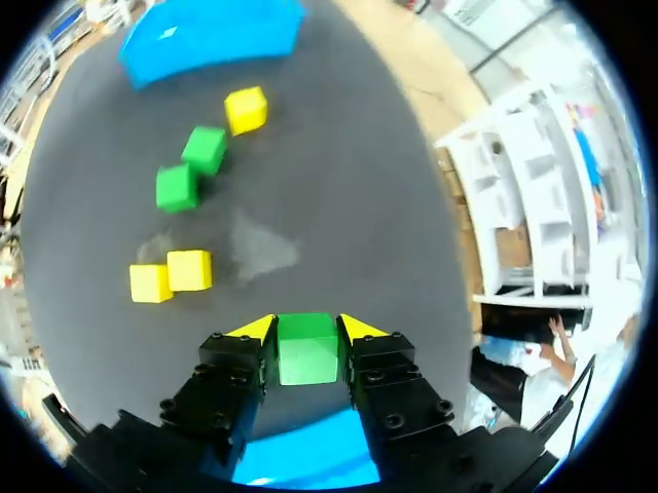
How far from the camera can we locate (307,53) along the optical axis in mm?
223

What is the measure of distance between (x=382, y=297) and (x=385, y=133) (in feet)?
0.624

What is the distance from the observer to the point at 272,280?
18.9cm

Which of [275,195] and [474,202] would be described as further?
[474,202]

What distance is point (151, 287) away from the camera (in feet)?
0.444

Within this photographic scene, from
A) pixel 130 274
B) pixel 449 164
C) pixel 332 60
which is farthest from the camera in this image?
pixel 449 164

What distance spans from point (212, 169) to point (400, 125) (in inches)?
9.01

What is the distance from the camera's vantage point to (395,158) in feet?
0.754

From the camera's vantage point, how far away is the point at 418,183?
23.4 centimetres

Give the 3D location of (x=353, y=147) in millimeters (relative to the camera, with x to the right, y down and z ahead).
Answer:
(40, -100, 219)

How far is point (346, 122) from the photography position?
221 mm

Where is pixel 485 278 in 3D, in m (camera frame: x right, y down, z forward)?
(1.110, 0.256, 1.087)

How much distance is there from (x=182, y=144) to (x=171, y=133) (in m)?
0.025

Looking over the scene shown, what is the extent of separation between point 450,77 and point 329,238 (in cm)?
251.4

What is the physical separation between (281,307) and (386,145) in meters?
0.210

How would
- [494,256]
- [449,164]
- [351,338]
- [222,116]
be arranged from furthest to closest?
[449,164]
[494,256]
[222,116]
[351,338]

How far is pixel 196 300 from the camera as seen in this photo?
0.560ft

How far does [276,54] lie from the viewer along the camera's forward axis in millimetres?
210

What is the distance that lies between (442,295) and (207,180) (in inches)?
11.45

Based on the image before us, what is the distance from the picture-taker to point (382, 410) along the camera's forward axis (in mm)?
49

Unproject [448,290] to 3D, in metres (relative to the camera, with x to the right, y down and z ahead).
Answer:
(0.167, 0.063, 0.232)

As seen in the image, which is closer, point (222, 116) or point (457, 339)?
point (222, 116)
